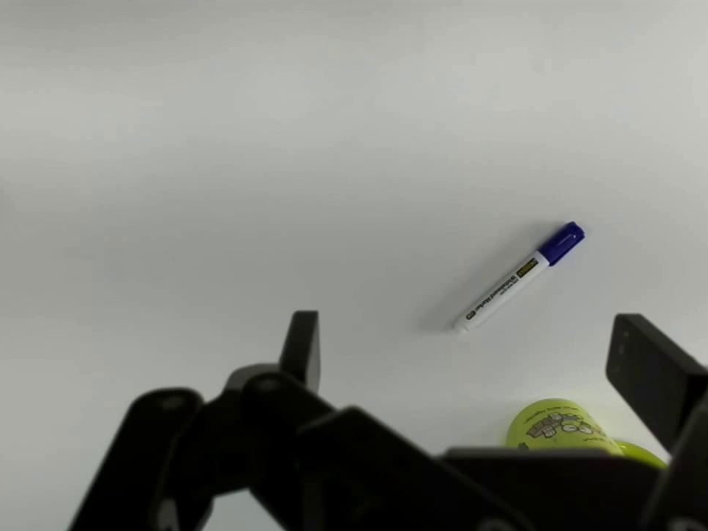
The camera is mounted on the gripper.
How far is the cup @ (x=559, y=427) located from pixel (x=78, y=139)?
around 46.2 cm
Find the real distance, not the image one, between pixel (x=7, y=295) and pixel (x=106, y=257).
around 9.8 cm
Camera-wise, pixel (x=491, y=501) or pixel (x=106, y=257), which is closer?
pixel (x=491, y=501)
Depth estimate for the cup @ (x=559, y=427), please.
around 44.2 cm
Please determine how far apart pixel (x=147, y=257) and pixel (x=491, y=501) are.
around 44.7 cm
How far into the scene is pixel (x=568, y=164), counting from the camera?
around 44.2 cm
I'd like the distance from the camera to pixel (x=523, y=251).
around 45.8 cm
